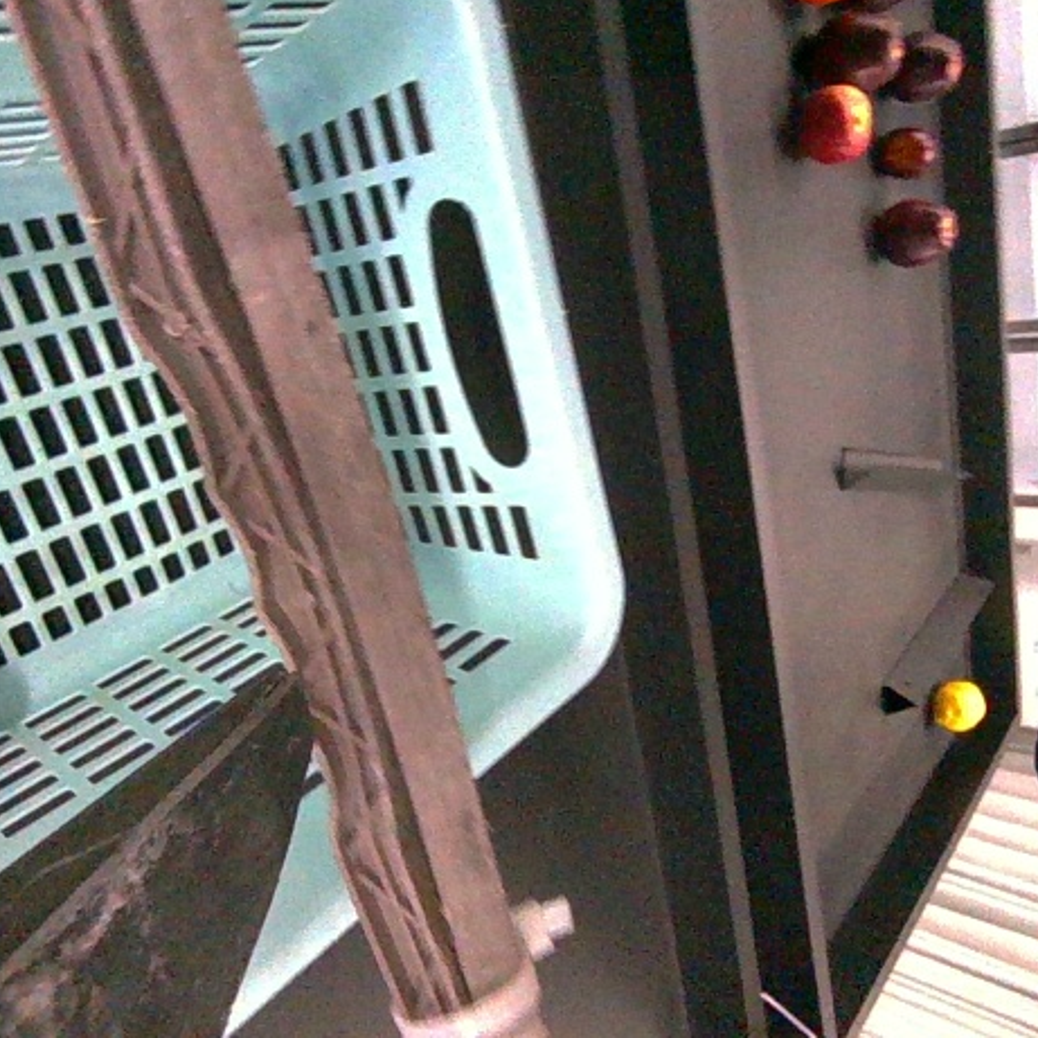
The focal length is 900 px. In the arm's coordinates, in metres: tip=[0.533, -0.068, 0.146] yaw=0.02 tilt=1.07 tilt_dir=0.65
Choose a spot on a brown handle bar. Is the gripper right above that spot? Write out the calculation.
Brown handle bar: at (275, 498)
Spot straight below the gripper: (248, 637)
Gap right in the picture ≈ 0.001 m
Gap up in the picture ≈ 0.022 m
Picture right, in the arm's axes = (cos(yaw), sin(yaw)) = (cos(0.02), sin(0.02)) = (1.000, 0.020)
Picture up, in the arm's axes = (-sin(yaw), cos(yaw)) = (-0.020, 1.000)
Move = gap right × picture right + gap up × picture up = 0.001 × (1.000, 0.020) + 0.022 × (-0.020, 1.000) = (0.001, 0.022) m
Target = tip + move = (0.533, -0.068) + (0.001, 0.022) = (0.534, -0.046) m
Distance to move = √(0.001² + 0.022²) = 0.022 m
Lined up (within 0.02 m)? 0.022 ≥ 0.02, so no
